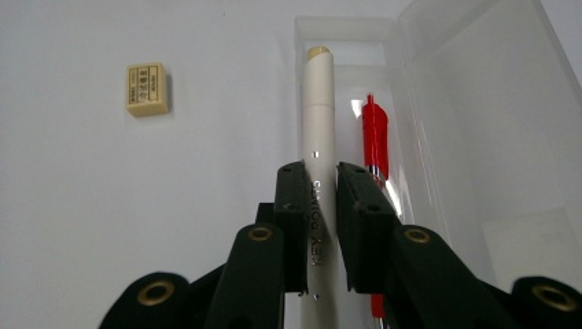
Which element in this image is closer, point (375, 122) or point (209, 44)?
point (375, 122)

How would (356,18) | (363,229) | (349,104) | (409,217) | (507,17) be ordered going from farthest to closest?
(356,18) → (349,104) → (409,217) → (507,17) → (363,229)

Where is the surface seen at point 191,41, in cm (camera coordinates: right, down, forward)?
(-7.3, -9.1, 22.0)

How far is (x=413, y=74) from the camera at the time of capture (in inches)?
8.52

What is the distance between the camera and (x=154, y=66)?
19.5 centimetres

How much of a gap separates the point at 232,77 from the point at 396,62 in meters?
0.120

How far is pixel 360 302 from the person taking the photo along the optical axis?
160mm

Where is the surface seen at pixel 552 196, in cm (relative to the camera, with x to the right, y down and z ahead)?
(10.3, 1.3, 11.6)

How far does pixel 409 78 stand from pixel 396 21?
52 millimetres

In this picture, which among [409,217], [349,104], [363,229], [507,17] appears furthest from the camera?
[349,104]

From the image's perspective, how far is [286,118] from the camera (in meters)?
0.199

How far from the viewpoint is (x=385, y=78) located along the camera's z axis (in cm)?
21.4

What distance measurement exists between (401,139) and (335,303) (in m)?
0.140

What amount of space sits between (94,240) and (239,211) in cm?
8.2

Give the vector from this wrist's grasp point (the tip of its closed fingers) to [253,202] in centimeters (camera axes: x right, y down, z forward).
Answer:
(-3.1, 1.6, 6.5)

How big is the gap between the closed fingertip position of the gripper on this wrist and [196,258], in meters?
0.093

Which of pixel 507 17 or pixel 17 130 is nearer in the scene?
pixel 507 17

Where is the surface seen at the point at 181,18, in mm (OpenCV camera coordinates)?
(-83, -112, 228)

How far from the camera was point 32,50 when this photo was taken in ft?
0.697

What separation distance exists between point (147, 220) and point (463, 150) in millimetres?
202

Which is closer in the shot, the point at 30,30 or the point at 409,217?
the point at 409,217

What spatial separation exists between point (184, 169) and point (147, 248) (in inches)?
1.96

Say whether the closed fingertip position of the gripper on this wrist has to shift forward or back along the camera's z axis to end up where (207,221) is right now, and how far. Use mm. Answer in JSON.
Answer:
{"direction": "forward", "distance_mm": 60}

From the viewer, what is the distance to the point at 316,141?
0.310ft

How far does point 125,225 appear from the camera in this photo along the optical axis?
17.0cm

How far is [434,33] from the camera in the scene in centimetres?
18.3

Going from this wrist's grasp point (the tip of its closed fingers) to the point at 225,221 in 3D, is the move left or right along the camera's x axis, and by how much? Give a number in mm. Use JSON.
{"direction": "left", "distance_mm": 46}
